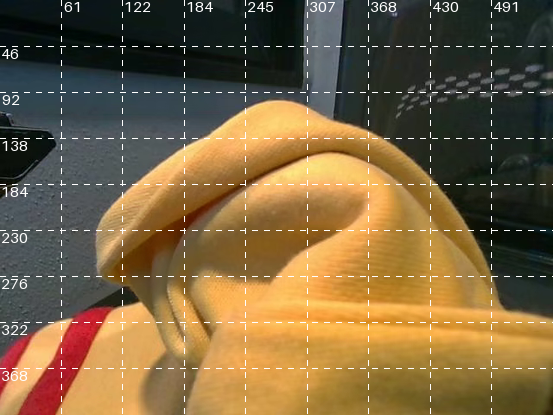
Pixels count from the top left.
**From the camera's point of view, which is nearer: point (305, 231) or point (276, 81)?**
point (305, 231)

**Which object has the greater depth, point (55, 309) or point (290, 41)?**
point (290, 41)

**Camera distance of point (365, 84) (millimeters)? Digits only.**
389

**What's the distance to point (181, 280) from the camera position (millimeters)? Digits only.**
76

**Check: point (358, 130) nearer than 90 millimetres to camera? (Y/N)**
Y

